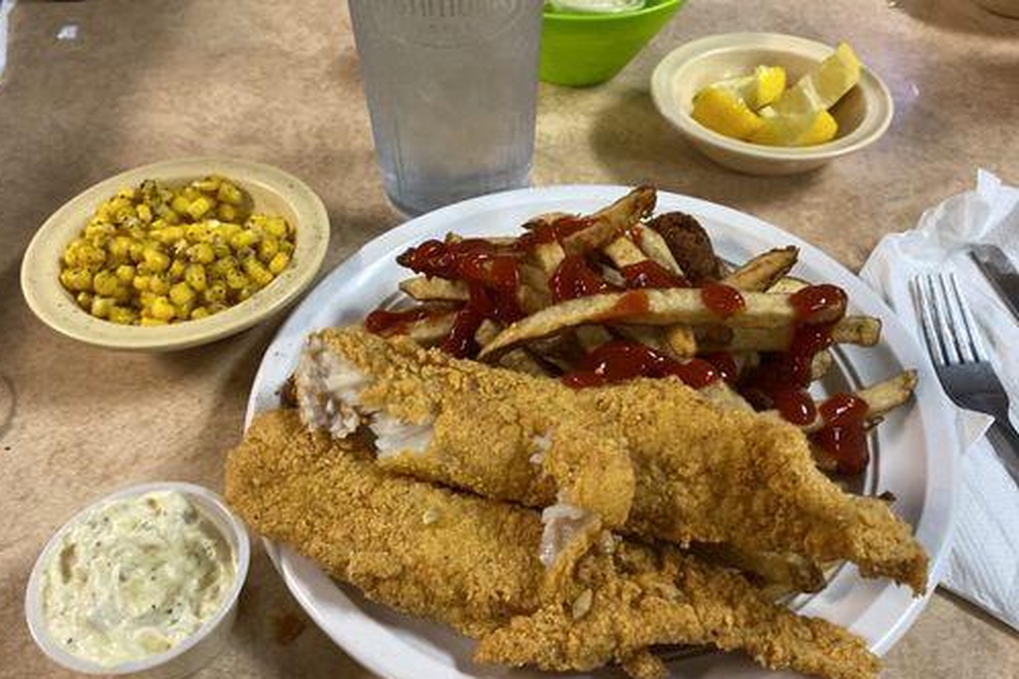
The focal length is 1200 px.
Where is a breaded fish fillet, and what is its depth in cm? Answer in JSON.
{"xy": [655, 432], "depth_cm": 38.3}
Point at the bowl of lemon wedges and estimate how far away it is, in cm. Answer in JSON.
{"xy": [772, 101], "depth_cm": 60.2}
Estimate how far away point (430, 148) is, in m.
0.54
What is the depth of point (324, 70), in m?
0.69
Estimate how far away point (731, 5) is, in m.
0.75
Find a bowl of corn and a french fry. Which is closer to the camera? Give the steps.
Bowl of corn: at (176, 252), depth: about 50.1 cm
French fry: at (649, 313), depth: about 41.8 cm
Compare the depths: 41.8 < 50.1
Answer: french fry
